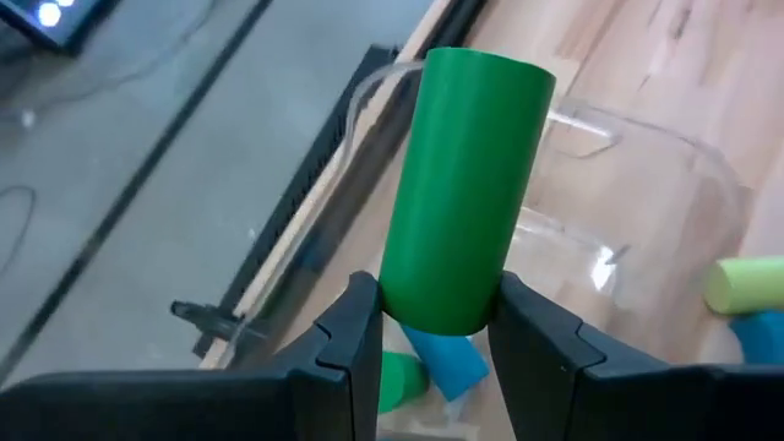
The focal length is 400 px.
Which is closer to where the photo was taken from, the green cylinder at <466, 184> or the yellow-green cylinder at <746, 282>?
green cylinder
will need to grip the green cylinder at <466, 184>, how wide is it
Use cm.
2.8
Report the longest visible dimension of the green cylinder at <466, 184>. Use cm.
6.0
In the actual world, the yellow-green cylinder at <746, 282> is how far from the green cylinder at <466, 184> in cm?
20.3
